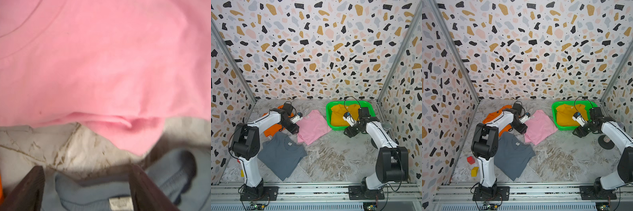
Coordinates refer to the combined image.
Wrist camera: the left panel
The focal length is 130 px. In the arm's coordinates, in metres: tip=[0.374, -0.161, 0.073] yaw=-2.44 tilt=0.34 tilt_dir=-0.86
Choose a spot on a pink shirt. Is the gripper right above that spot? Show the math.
Pink shirt: at (85, 56)
Going straight down, the gripper lands at: (88, 135)
Error right in the picture ~ -0.003 m
Error up in the picture ~ 0.080 m
Picture right, in the arm's axes = (cos(yaw), sin(yaw)) = (cos(-2.44), sin(-2.44)) = (-0.764, -0.645)
Picture up, in the arm's axes = (-sin(yaw), cos(yaw)) = (0.645, -0.764)
Move = error right * picture right + error up * picture up = -0.003 * (-0.764, -0.645) + 0.080 * (0.645, -0.764) = (0.054, -0.059) m
New position = tip + move = (0.374, -0.161) + (0.054, -0.059) = (0.428, -0.220) m
Distance to move = sqrt(0.054**2 + (-0.059)**2) = 0.080 m
Lined up (within 0.02 m)? 0.080 >= 0.02, so no
